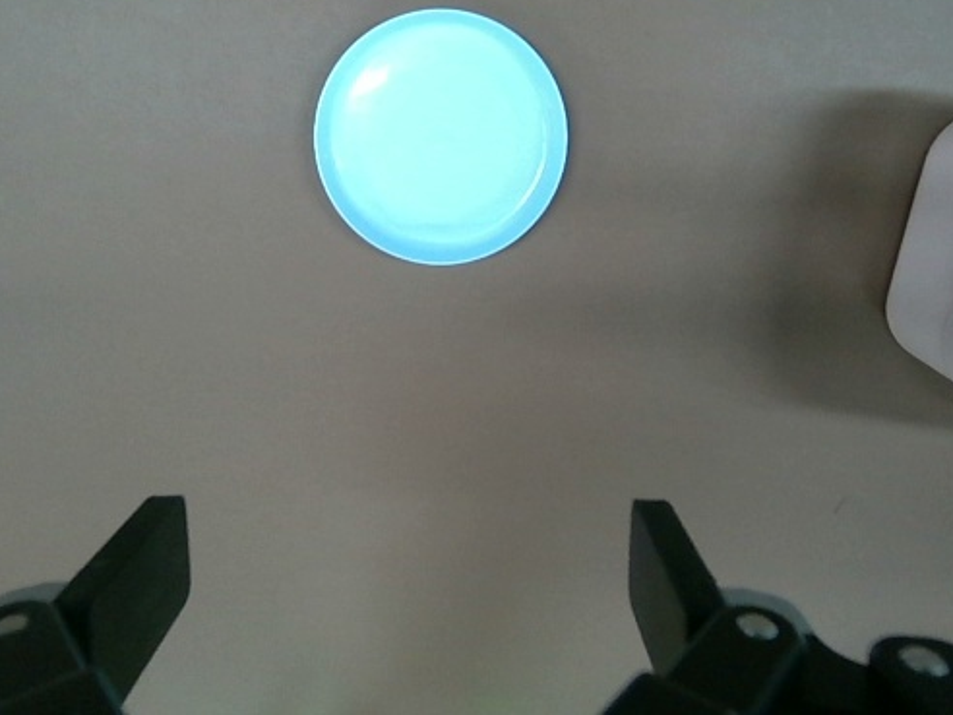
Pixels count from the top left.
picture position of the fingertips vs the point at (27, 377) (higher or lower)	lower
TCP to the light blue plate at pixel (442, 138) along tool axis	411 millimeters
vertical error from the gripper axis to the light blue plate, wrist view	up 116 millimeters
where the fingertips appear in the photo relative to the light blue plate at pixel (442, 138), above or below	below
